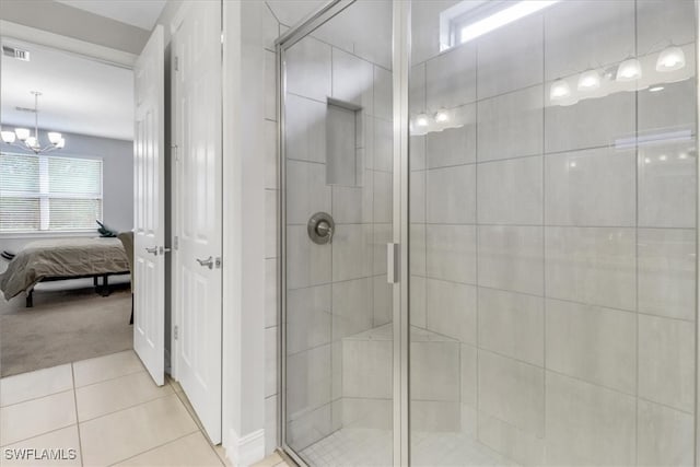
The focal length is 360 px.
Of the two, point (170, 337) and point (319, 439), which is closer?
point (319, 439)

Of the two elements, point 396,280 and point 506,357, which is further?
point 506,357

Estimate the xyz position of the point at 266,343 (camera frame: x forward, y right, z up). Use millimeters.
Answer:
(1624, -378, -499)

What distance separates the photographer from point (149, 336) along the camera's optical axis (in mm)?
2393

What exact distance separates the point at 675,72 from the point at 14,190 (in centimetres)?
778

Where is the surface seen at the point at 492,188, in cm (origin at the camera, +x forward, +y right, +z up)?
(172, 68, 21)

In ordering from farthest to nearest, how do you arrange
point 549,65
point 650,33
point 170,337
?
point 170,337
point 549,65
point 650,33

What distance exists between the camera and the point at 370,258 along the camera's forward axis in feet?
4.70

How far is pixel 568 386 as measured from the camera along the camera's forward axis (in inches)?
59.4

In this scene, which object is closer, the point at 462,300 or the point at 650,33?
the point at 650,33

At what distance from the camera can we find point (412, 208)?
1.29 m

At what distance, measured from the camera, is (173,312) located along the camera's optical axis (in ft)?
7.54

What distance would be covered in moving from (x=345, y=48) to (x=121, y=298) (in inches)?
176

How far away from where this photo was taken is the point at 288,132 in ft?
5.39

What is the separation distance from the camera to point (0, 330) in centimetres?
325

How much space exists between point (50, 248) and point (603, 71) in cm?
553

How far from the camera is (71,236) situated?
619 cm

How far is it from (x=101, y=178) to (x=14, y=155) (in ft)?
4.01

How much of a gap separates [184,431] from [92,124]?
5.70 metres

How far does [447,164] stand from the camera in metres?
1.80

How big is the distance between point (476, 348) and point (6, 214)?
277 inches

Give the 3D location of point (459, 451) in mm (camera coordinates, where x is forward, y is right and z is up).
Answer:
(1622, 496, -982)

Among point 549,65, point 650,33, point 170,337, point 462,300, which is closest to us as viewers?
point 650,33
